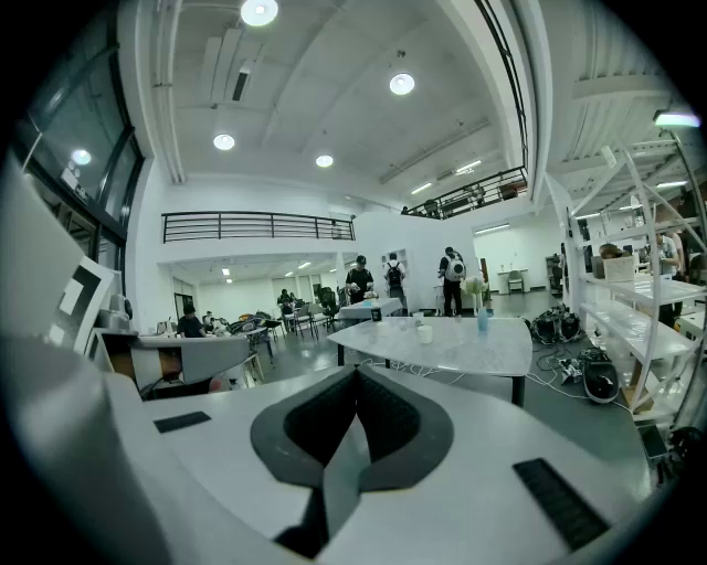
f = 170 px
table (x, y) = (474, 351)
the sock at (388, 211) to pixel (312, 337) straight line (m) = no sock in this image
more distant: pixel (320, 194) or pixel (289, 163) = pixel (320, 194)
